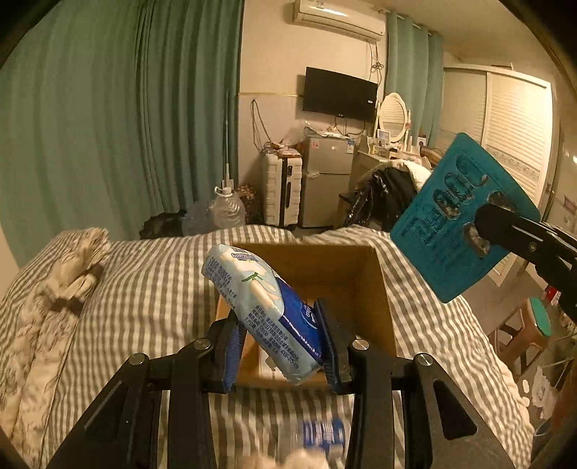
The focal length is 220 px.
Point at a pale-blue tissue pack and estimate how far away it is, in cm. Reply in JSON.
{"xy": [267, 306], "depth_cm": 9.2}
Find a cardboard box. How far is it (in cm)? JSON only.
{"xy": [343, 274], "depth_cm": 36.3}
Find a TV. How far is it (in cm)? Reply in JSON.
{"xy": [333, 93], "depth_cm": 161.1}
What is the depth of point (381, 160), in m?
1.63
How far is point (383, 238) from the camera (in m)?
0.41
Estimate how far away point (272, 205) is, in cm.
175.5
